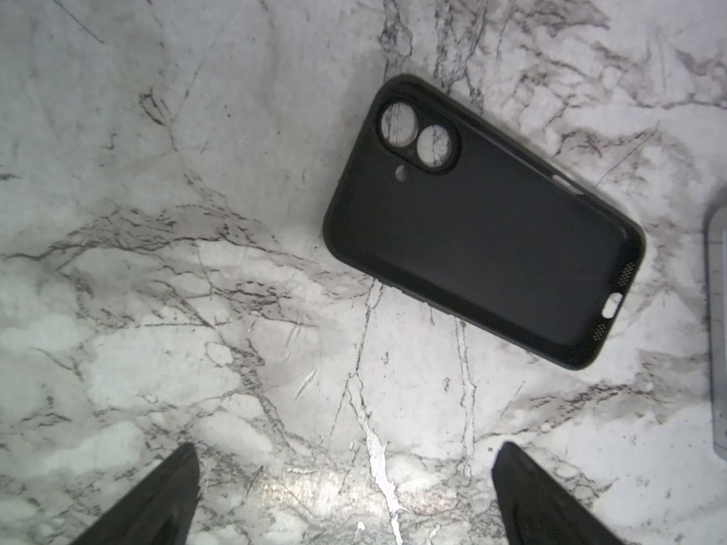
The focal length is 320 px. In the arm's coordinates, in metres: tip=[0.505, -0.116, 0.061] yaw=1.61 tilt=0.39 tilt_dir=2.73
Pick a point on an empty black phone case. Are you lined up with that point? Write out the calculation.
Empty black phone case: at (483, 222)
Spot straight below the gripper: (319, 384)
Error right in the image ≈ 0.076 m
Error up in the image ≈ 0.069 m
Image right, in the arm's axes = (cos(yaw), sin(yaw)) = (cos(1.61), sin(1.61)) = (-0.039, 0.999)
Image up, in the arm's axes = (-sin(yaw), cos(yaw)) = (-0.999, -0.039)
Move = error right × image right + error up × image up = 0.076 × (-0.039, 0.999) + 0.069 × (-0.999, -0.039) = (-0.072, 0.073) m
Target = tip + move = (0.505, -0.116) + (-0.072, 0.073) = (0.433, -0.043) m
Distance to move = √((-0.072)² + 0.073²) = 0.103 m
Lined up (within 0.02 m)? 0.103 ≥ 0.02, so no
